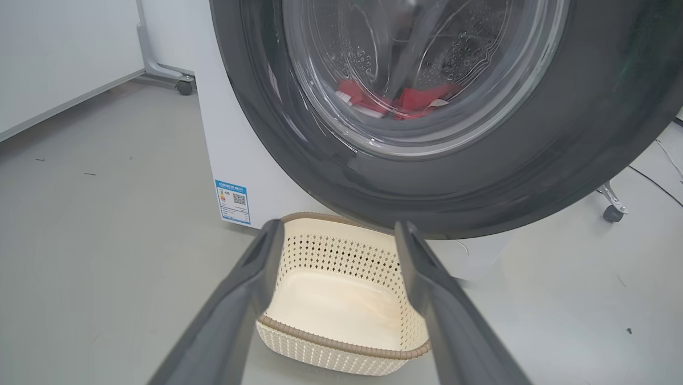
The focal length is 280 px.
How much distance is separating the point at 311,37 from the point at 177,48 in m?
0.885

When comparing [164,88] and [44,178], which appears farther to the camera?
[164,88]

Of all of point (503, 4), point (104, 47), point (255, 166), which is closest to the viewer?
point (503, 4)

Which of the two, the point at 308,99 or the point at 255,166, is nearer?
the point at 308,99

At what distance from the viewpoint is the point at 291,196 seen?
50.6 centimetres

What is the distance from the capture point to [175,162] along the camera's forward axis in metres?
0.744

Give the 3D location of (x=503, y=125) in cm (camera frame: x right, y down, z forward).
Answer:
(20.1, -8.3, 34.1)

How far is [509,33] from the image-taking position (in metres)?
0.322

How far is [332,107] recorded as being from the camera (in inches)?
16.02

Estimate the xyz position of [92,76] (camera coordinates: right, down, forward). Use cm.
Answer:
(-78.4, -36.6, 85.8)

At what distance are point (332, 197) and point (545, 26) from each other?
31.0cm

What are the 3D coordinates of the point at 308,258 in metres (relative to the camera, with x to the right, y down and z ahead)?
(-0.062, 0.124, 0.519)

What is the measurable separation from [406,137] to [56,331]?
0.596 meters

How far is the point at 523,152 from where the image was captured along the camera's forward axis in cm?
33.8

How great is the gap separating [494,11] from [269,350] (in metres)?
0.552

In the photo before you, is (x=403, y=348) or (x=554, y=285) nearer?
(x=403, y=348)

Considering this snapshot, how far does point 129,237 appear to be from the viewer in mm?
545

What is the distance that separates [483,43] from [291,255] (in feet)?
1.412

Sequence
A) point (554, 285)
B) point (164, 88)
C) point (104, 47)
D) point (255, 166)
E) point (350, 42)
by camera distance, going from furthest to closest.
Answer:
point (164, 88) → point (104, 47) → point (554, 285) → point (255, 166) → point (350, 42)

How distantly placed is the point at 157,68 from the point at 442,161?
1139 mm

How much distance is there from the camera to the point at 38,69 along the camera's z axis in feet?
2.318

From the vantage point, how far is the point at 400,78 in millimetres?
405

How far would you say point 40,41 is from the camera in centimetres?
68.8
